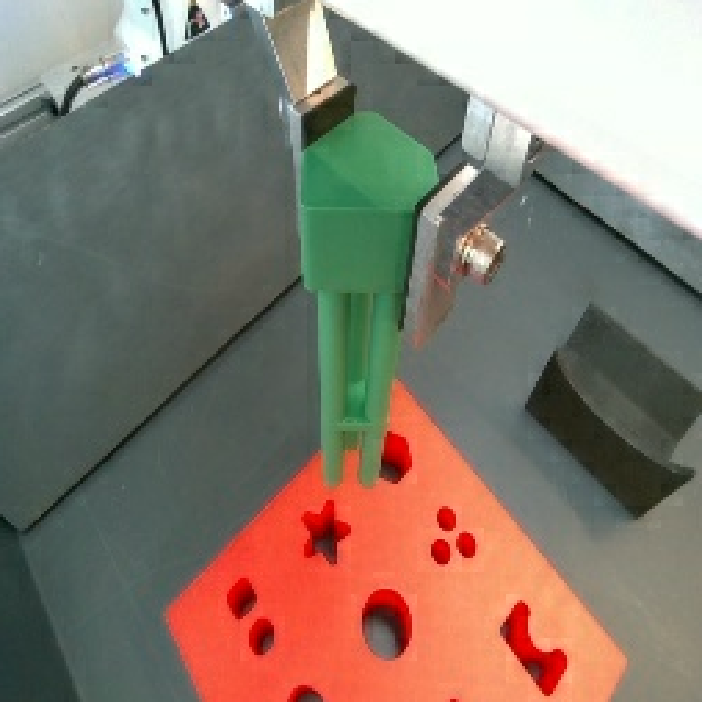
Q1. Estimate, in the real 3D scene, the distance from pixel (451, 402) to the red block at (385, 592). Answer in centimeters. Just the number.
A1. 16.6

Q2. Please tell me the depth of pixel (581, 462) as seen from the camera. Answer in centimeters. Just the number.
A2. 40.2

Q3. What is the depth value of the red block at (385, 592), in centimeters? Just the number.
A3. 31.8

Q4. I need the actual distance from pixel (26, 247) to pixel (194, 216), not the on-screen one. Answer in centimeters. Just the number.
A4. 14.2

